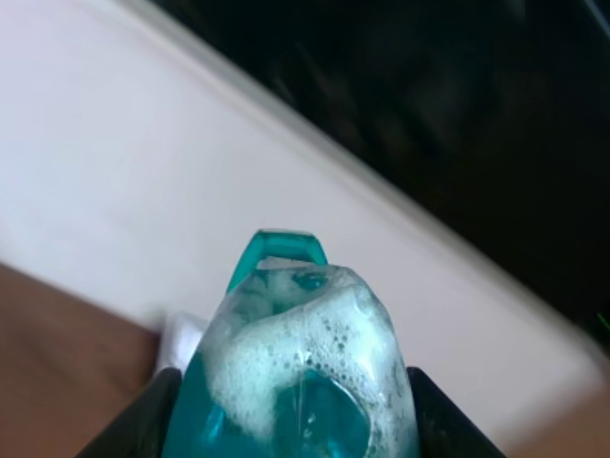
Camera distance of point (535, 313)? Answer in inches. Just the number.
34.7
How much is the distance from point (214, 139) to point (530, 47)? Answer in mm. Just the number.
424
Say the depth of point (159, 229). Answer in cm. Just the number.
64.2
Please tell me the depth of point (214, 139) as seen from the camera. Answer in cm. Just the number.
58.5
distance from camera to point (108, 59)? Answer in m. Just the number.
0.512
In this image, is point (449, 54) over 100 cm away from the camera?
No.
